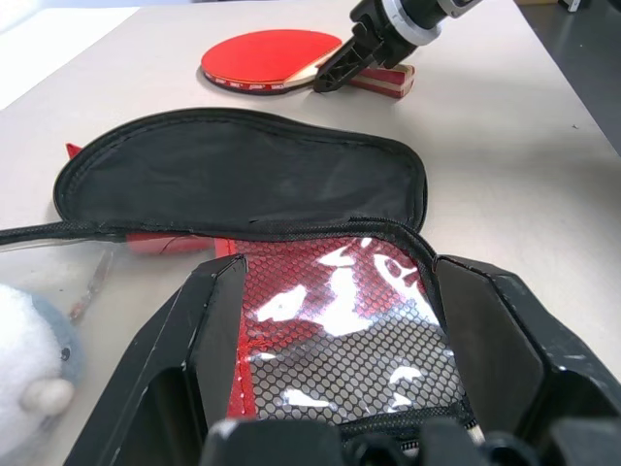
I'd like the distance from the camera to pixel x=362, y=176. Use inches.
approximately 11.3 in
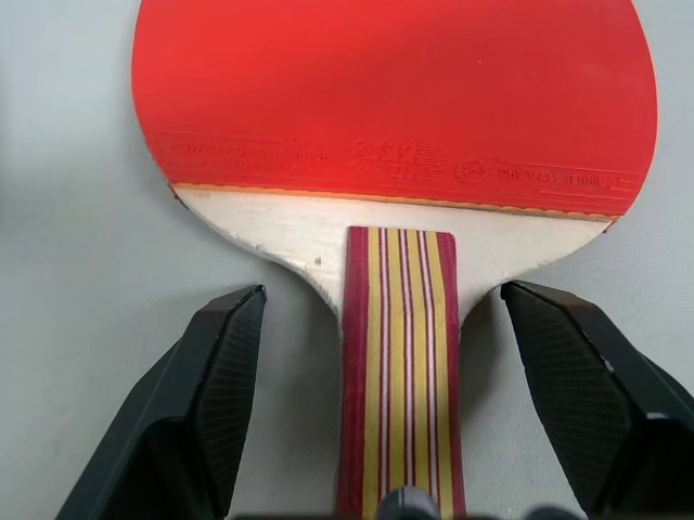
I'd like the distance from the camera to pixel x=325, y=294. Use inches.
approximately 3.6 in
